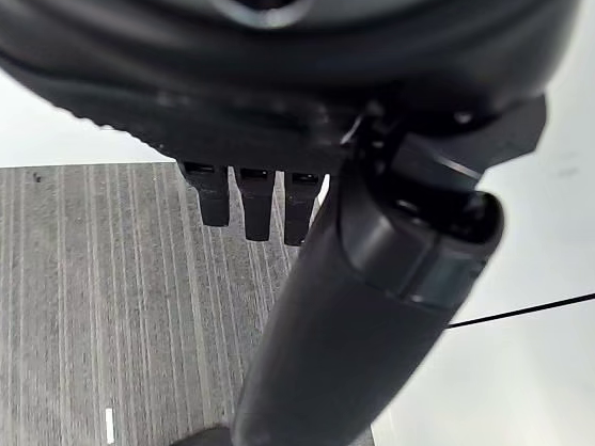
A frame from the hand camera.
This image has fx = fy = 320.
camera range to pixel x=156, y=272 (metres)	0.612
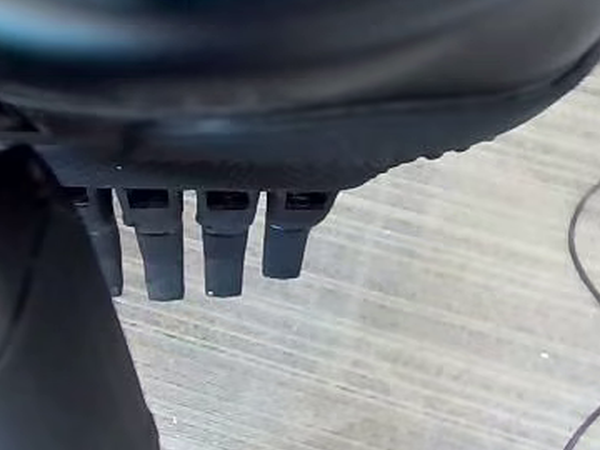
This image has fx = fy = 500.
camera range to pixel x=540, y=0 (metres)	0.069
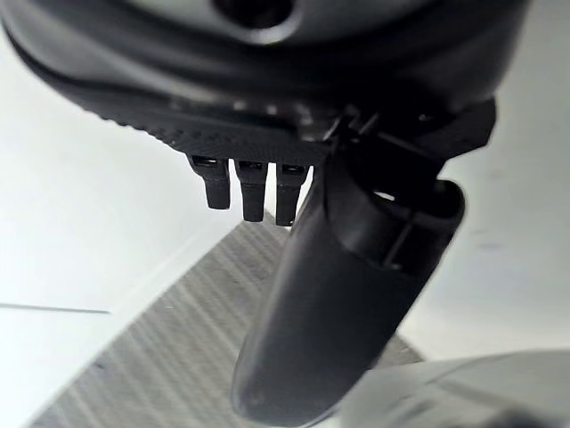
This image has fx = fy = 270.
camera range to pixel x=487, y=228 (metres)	0.174
